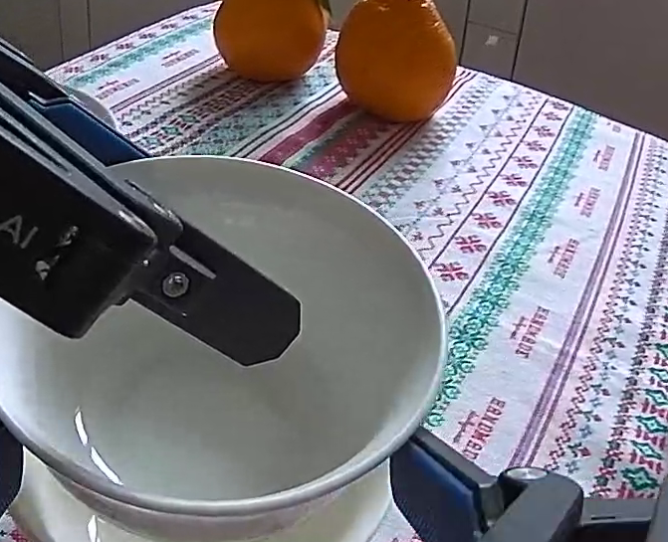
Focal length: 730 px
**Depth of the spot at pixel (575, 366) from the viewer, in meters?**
0.319 meters

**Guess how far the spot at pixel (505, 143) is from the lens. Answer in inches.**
19.2 inches

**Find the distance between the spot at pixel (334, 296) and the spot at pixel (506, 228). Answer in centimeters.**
24.4 centimeters

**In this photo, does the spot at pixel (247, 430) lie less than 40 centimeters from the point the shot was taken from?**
yes

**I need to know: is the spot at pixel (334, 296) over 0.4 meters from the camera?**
no

